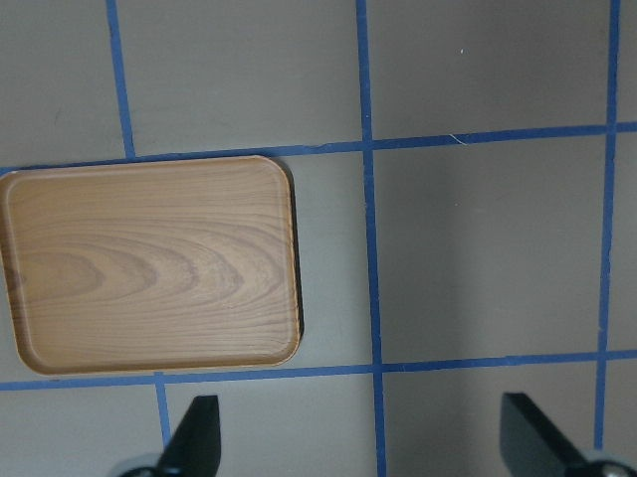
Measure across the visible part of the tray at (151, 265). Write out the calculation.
Actual span ≈ 22.5 cm
Opposite edges: (142, 163), (155, 368)
Span in pixels = √((155 - 142)² + (368 - 163)²) = 205 px
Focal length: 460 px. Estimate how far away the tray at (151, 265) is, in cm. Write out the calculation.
Depth = focal length × actual span / span in pixels = 460 × 22.5 / 205 = 50.5 cm
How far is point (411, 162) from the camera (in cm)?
47.0
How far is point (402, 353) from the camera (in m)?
0.504
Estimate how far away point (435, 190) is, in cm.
47.4
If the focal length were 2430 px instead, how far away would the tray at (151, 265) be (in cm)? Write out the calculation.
Depth = focal length × actual span / span in pixels = 2430 × 22.5 / 205 = 266.7 cm
